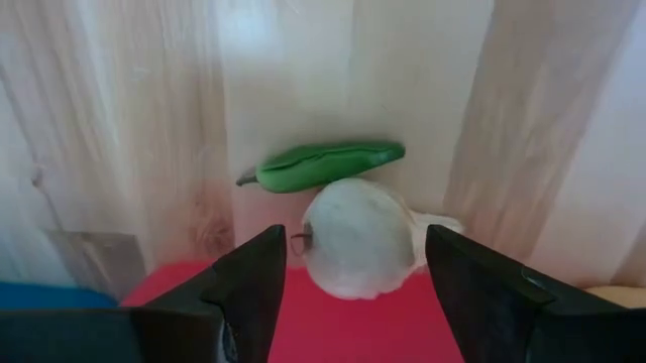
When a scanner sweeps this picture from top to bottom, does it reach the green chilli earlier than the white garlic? yes
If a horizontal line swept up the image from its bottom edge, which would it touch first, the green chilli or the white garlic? the white garlic
